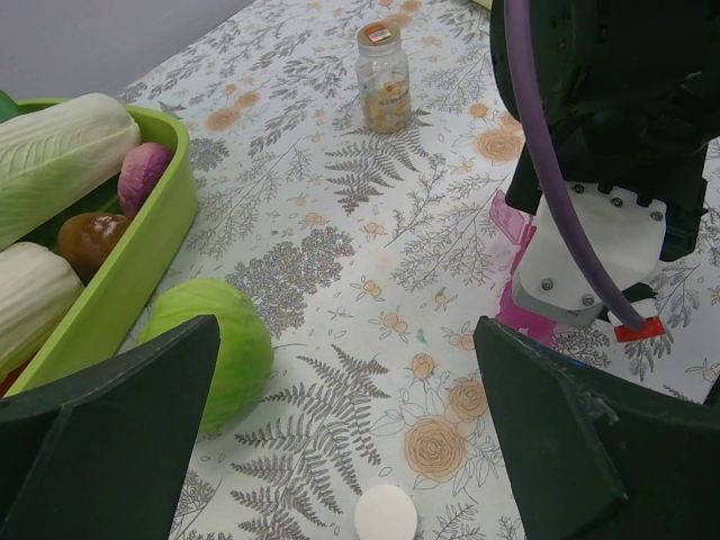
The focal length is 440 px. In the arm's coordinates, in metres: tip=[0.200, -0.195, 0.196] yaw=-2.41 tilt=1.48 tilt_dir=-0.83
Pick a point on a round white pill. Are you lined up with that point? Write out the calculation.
Round white pill: pixel (386, 514)
Spot straight below the gripper: (384, 449)
Gap right in the image: about 0.001 m
Gap up in the image: about -0.040 m
Image right, in the arm's axes = (cos(yaw), sin(yaw)) = (cos(-2.41), sin(-2.41)) = (-0.744, -0.668)
Image up, in the arm's axes = (-sin(yaw), cos(yaw)) = (0.668, -0.744)
Move = gap right * image right + gap up * image up = 0.001 * (-0.744, -0.668) + (-0.040) * (0.668, -0.744) = (-0.027, 0.029) m
New position = tip + move = (0.200, -0.195) + (-0.027, 0.029) = (0.173, -0.166) m
Length of the move = sqrt((-0.027)^2 + 0.029^2) = 0.040 m
Lined up (within 0.02 m)? 0.040 >= 0.02, so no
